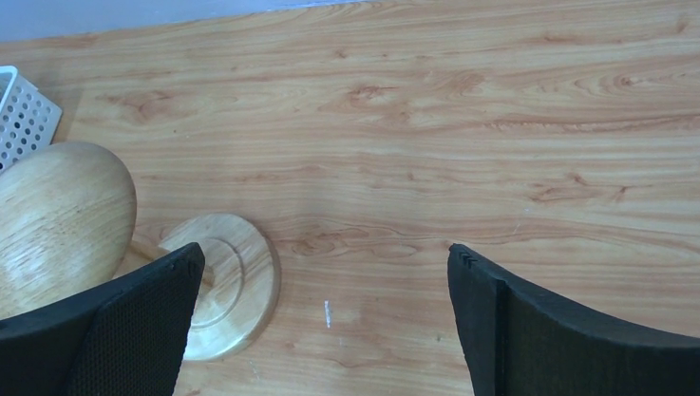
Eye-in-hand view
<question>Is it the case that the surface at [558, 128] is closer to the camera than the surface at [385, 56]? Write 1 for yes and 0 for no.</question>
<answer>1</answer>
<question>Compute the depth of the surface at [24, 357] in camera coordinates.</question>
<answer>Around 63 millimetres.</answer>
<question>Any idea how far the surface at [24, 357] is from the surface at [220, 84]?</question>
<answer>approx 528 millimetres</answer>
<question>From where this photo was taken, how far away is the surface at [220, 84]?</question>
<answer>545 millimetres, roughly.</answer>
<question>Looking at this photo, what's the depth of the surface at [336, 311]?</question>
<answer>The camera is 399 millimetres from the surface at [336, 311].</answer>
<question>Camera distance of the surface at [612, 65]?</question>
<answer>It's about 436 millimetres away.</answer>
<question>depth from camera for the surface at [98, 163]</question>
<answer>Looks like 246 millimetres.</answer>
